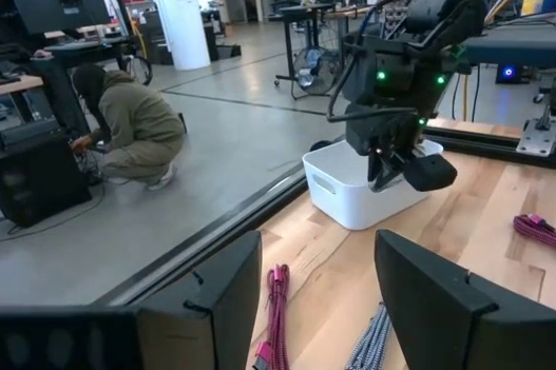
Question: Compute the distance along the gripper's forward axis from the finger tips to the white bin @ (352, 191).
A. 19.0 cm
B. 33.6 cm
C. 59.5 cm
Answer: B

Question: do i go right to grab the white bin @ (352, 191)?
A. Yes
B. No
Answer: A

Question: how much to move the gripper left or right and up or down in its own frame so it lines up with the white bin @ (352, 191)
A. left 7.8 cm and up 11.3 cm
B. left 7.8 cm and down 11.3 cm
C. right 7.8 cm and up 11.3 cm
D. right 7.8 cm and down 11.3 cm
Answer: D

